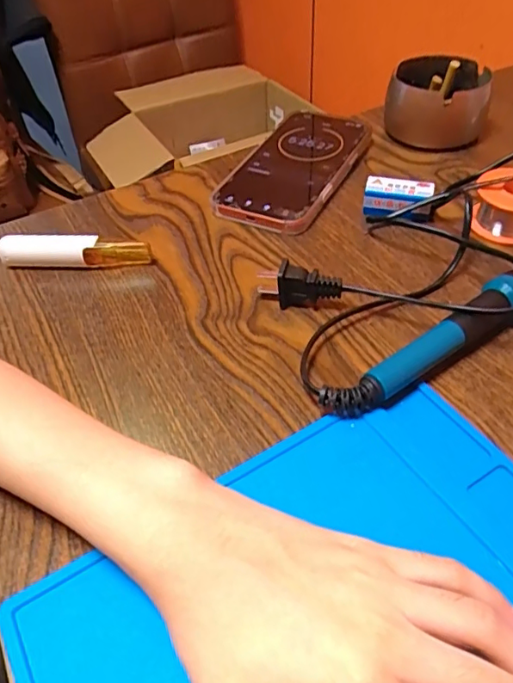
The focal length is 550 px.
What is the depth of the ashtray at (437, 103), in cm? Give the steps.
Edge pixels: (384, 102), (490, 102)
Physical size across the view ~ 9.3 cm
Apparent size = 490 - 384 = 106 px
Distance = focal length * physical size / apparent size = 550 * 9.3 / 106 = 48.3 cm
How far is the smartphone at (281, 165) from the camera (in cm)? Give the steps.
Edge pixels: (217, 214), (369, 129)
Physical size across the view ~ 14.3 cm
Apparent size = sqrt((369 - 217)**2 + (214 - 129)**2) = 174 px
Distance = focal length * physical size / apparent size = 550 * 14.3 / 174 = 45.2 cm
